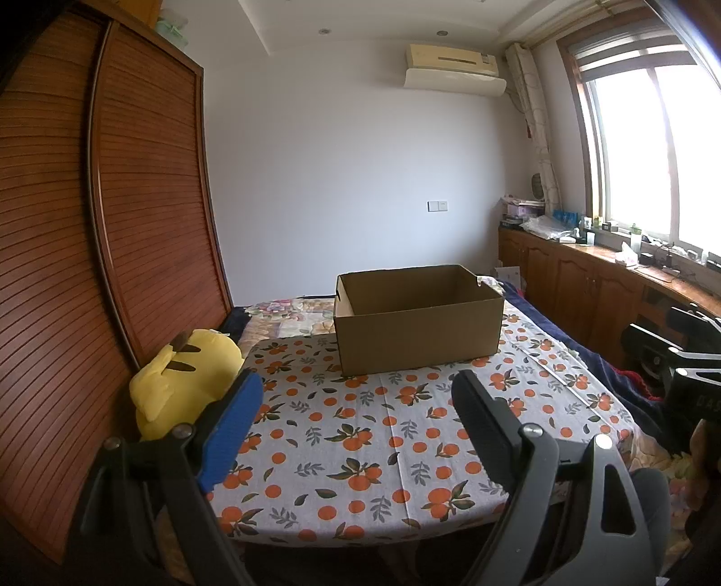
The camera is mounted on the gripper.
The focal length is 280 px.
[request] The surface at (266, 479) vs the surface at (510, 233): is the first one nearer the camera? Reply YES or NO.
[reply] YES.
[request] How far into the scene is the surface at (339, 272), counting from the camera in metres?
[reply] 2.31 m.
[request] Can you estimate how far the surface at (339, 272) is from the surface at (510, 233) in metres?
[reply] 1.50 m.
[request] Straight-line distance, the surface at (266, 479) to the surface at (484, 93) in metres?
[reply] 2.74 m.
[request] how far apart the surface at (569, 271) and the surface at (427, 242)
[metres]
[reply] 1.19 m.
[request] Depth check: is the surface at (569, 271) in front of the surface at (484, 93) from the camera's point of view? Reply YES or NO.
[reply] YES.
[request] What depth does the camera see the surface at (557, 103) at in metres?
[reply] 1.33 m.
